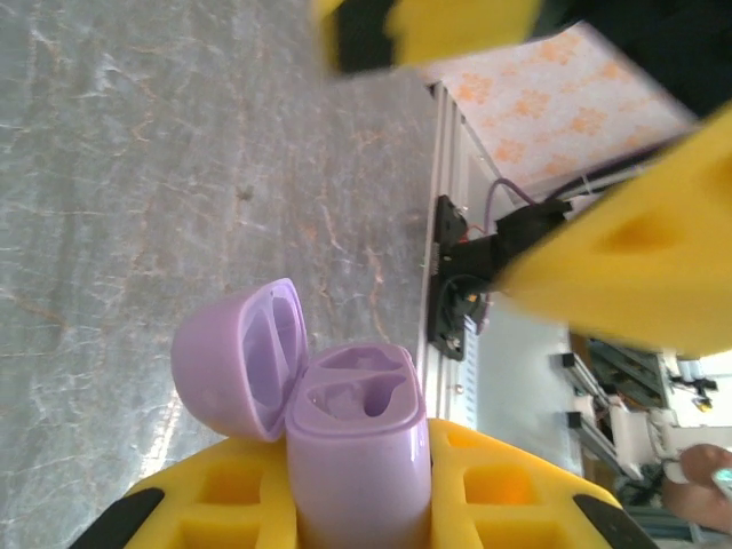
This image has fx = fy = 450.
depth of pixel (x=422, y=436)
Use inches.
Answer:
I'd estimate 2.4 inches.
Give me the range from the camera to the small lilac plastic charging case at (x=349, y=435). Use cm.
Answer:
Maybe 5.5 centimetres.
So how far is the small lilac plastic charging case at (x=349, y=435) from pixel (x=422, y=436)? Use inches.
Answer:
The distance is about 0.4 inches.
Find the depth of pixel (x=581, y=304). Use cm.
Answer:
The depth is 5.7 centimetres.
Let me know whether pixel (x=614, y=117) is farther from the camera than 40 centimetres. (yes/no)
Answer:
Yes.
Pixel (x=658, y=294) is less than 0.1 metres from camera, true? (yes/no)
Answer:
Yes.
